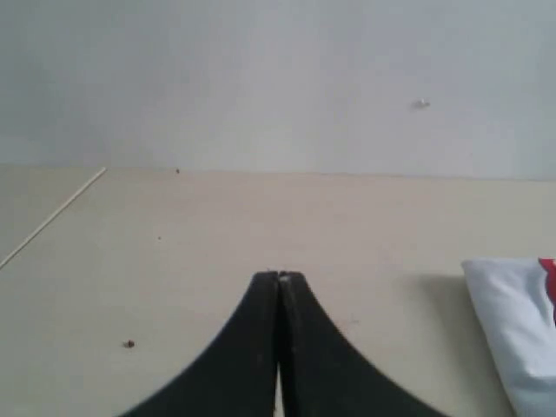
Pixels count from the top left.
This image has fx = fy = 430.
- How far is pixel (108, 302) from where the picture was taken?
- I'd say 43.3 centimeters.
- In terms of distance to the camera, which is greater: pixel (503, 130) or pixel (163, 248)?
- Pixel (503, 130) is further away.
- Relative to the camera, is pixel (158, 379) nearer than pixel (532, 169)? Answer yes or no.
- yes
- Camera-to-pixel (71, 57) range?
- Maybe 62.0 centimeters.
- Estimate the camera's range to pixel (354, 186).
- Pixel (354, 186) sits about 66.3 centimeters away.
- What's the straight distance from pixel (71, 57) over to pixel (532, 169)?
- Just about 71.2 centimeters.
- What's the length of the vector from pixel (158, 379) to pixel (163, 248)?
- Estimated: 19.1 centimeters.
